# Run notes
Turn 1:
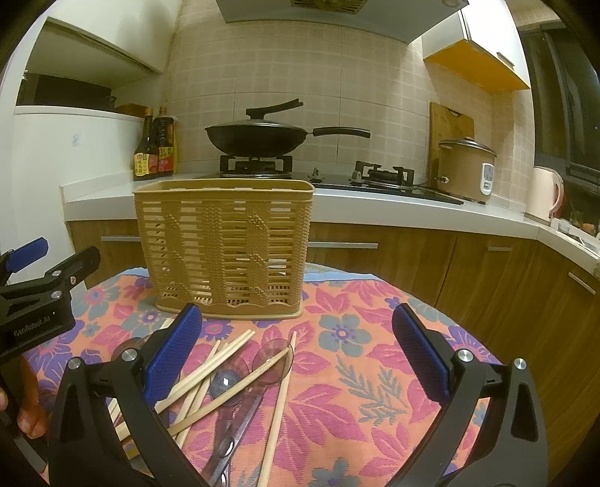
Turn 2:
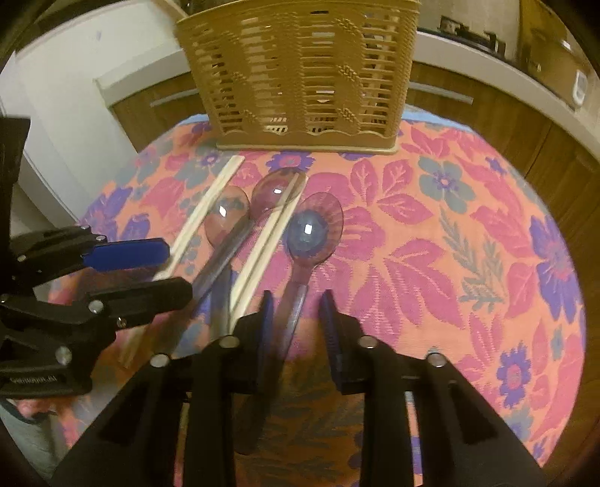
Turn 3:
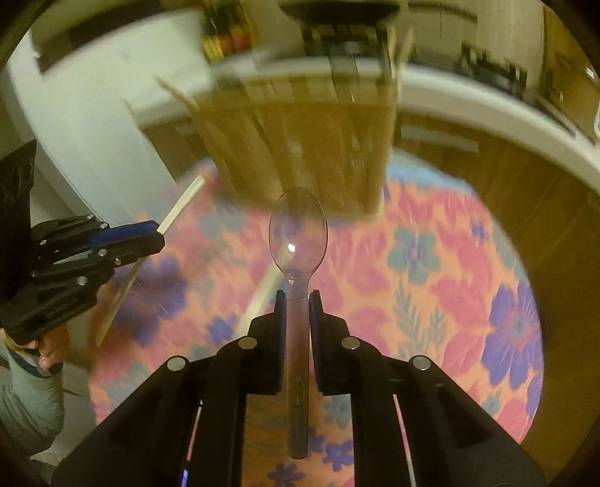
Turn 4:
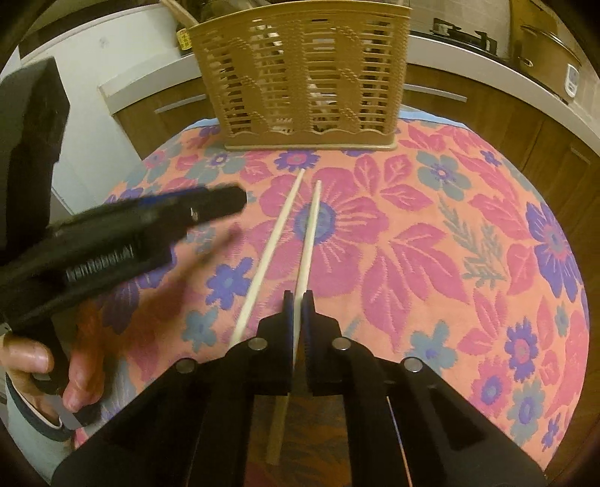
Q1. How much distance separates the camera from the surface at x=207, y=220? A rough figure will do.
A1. about 11 centimetres

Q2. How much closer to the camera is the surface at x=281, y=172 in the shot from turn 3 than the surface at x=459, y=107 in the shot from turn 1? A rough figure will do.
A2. 64 centimetres

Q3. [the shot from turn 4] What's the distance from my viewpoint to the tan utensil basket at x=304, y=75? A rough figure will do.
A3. about 15 centimetres

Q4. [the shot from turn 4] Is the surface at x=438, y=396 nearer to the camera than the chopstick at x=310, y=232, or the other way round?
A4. the surface at x=438, y=396

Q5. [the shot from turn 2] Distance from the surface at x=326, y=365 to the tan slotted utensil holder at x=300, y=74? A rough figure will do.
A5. about 19 centimetres

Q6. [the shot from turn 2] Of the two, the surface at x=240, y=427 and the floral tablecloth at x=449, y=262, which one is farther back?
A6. the floral tablecloth at x=449, y=262

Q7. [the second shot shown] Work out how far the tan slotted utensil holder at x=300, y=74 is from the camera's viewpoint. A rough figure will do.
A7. about 14 centimetres

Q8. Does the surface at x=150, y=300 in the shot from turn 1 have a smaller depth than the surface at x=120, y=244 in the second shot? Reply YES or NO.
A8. NO

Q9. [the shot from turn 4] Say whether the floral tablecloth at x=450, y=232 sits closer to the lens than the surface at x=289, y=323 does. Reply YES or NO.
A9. NO

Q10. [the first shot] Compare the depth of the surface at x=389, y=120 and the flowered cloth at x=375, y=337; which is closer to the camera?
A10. the flowered cloth at x=375, y=337

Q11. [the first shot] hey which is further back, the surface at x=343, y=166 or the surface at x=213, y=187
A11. the surface at x=343, y=166

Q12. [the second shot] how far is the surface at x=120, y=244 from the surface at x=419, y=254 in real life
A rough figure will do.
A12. about 19 centimetres

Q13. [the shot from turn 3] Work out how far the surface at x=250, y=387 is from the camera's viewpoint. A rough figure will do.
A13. about 6 centimetres

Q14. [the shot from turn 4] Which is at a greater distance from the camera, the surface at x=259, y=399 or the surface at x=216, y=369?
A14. the surface at x=259, y=399

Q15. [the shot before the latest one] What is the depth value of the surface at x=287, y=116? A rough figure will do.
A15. about 16 centimetres

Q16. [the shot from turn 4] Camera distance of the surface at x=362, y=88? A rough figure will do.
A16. about 16 centimetres

